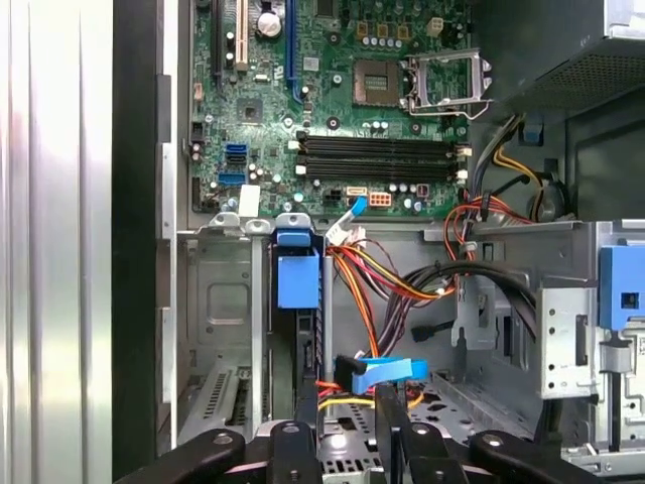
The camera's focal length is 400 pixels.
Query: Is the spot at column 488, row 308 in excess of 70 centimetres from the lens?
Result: no
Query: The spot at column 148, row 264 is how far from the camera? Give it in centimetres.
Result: 18.1 centimetres, roughly.
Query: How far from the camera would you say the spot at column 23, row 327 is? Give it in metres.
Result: 0.335 metres, roughly.
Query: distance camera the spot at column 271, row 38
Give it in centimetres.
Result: Estimated at 34.5 centimetres.
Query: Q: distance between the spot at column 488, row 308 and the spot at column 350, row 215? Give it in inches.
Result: approx 5.5 inches
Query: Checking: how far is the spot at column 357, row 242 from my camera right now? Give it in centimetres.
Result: It's roughly 34.2 centimetres from the lens.
